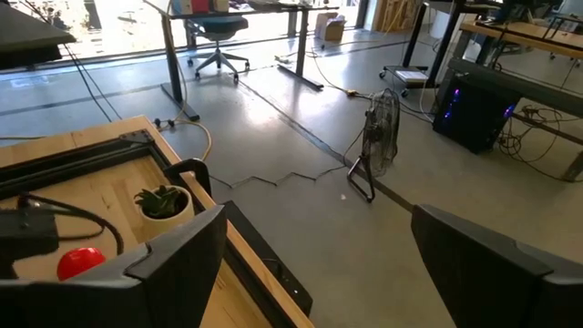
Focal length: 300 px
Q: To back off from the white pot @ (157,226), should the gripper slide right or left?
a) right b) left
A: a) right
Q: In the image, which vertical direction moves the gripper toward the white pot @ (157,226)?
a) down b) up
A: a) down
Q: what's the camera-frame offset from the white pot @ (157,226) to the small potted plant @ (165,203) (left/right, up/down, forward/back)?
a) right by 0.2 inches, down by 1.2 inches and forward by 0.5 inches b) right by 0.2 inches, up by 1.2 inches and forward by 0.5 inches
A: b) right by 0.2 inches, up by 1.2 inches and forward by 0.5 inches
